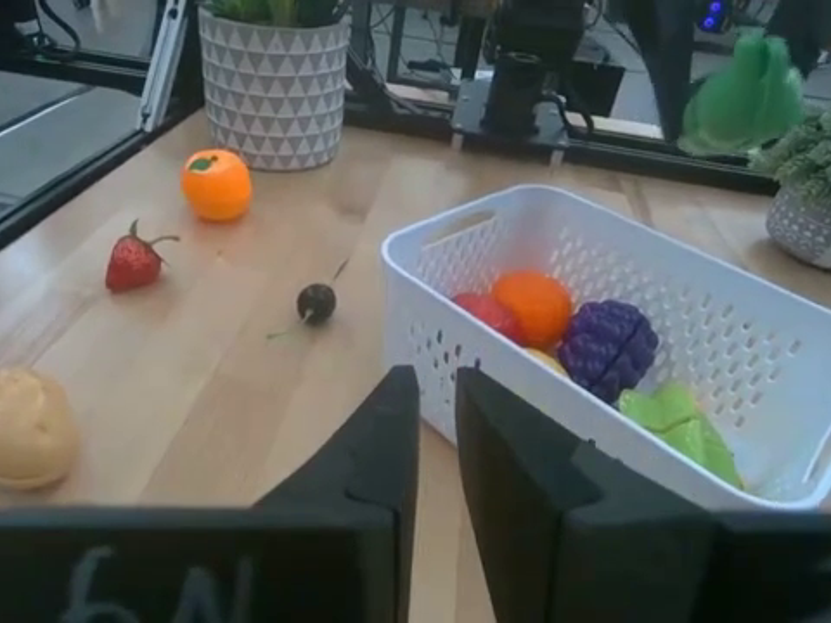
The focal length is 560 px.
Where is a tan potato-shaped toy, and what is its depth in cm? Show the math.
Pixel: (18, 414)
Opposite edges: (19, 369), (19, 488)
Size in the image = 488 − 369 = 119 px
Actual size ≈ 5.2 cm
Distance from the camera = focal length × actual size ÷ size in the image = 560 × 5.2 ÷ 119 = 24.5 cm
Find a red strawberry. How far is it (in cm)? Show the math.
Pixel: (134, 269)
Opposite edges: (113, 247), (158, 270)
Size in the image = √((158 − 113)² + (270 − 247)²) = 51 px
Actual size ≈ 3.1 cm
Distance from the camera = focal length × actual size ÷ size in the image = 560 × 3.1 ÷ 51 = 34.0 cm
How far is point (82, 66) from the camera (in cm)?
68.0
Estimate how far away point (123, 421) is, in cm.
28.0
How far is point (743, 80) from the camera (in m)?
0.18
